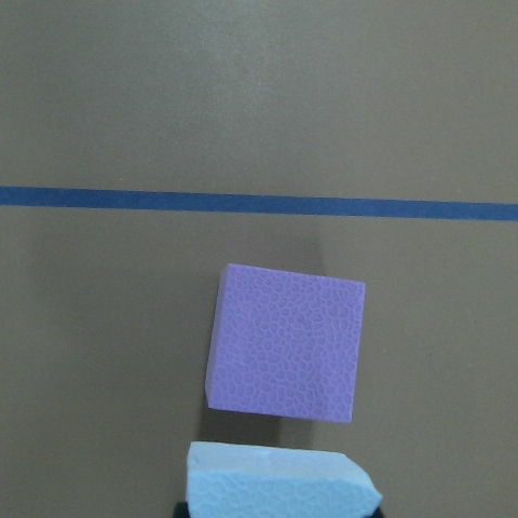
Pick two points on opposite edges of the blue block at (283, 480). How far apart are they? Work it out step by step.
Real span ~ 6.0 cm
Edges: (188, 480), (370, 480)
Apparent span = 370 - 188 = 182 px
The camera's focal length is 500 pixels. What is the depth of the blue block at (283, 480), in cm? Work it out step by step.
Distance from the camera = focal length * real span / apparent span = 500 * 6.0 / 182 = 16.5 cm
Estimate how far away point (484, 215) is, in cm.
28.7
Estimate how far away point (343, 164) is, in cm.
28.2
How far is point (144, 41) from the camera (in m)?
0.276
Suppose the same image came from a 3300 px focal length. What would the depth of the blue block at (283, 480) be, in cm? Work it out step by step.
Distance from the camera = focal length * real span / apparent span = 3300 * 6.0 / 182 = 108.8 cm
